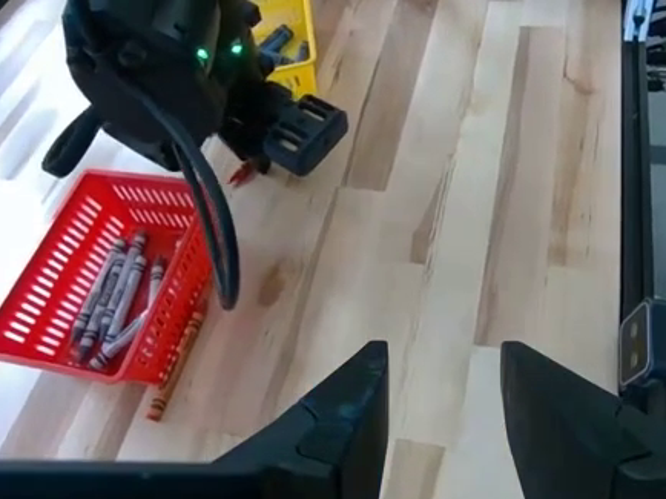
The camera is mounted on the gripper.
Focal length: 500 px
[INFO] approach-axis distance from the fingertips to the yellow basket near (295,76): 35.8 centimeters
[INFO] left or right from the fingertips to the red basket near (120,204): left
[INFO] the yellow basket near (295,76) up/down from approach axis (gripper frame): up 7.5 centimeters
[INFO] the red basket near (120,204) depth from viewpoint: 39.8 centimeters
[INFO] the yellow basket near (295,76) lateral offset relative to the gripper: left 10.5 centimeters
